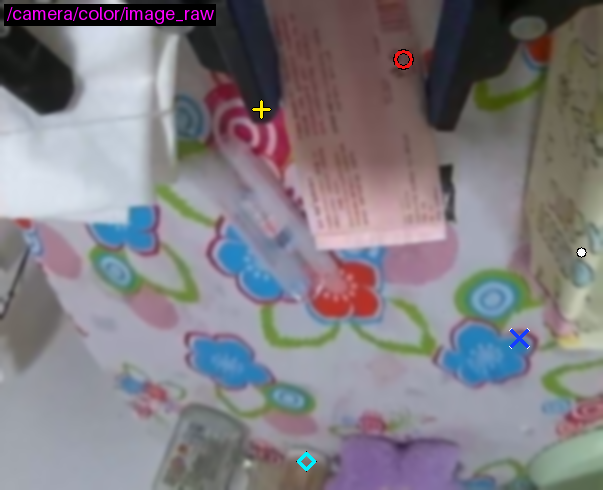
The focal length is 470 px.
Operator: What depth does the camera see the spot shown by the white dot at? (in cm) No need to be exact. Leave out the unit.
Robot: 13
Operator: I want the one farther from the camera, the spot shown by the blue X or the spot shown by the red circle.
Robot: spot shown by the blue X
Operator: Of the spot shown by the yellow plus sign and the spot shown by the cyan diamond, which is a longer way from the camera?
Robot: spot shown by the cyan diamond
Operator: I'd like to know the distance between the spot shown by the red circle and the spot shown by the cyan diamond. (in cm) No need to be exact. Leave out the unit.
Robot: 48
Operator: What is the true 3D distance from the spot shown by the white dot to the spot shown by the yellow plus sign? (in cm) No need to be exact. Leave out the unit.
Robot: 11
